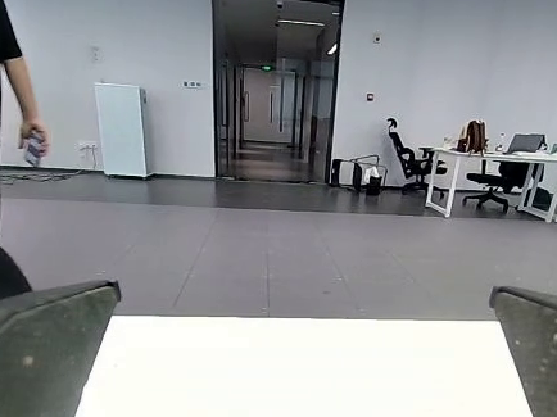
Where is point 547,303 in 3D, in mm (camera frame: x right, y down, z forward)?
(54, 19, 73)

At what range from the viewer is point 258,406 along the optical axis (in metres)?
0.305

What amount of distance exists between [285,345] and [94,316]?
1.058 ft

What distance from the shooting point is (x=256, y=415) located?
29.6 cm

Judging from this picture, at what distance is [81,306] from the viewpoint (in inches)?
3.44

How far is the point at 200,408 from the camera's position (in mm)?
303

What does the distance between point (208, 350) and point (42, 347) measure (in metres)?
0.323

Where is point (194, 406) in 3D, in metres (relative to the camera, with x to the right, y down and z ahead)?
(-0.069, 0.161, 0.304)

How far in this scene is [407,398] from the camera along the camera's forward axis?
0.318 metres

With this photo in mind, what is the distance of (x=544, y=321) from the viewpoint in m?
0.073

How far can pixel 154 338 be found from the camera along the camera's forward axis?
1.300 ft

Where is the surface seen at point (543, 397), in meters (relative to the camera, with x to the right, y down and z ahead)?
(0.053, 0.037, 0.070)

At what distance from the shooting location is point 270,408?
303 mm

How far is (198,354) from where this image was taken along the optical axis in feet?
1.215
